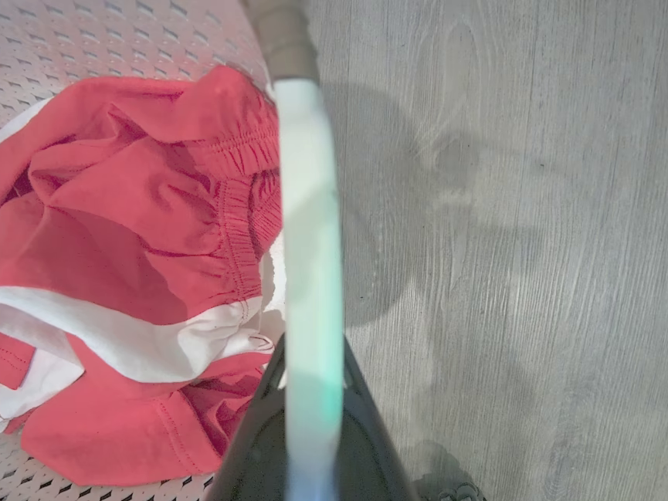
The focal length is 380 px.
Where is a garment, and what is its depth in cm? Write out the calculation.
Pixel: (119, 218)
Opposite edges: (101, 78), (118, 484)
Apparent span = √((118 − 101)² + (484 − 78)²) = 406 px
Real span ≈ 18.4 cm
Depth = focal length × real span ÷ apparent span = 380 × 18.4 ÷ 406 = 17.2 cm
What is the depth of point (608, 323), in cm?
39.3
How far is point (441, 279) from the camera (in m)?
0.419
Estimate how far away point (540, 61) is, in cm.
37.3
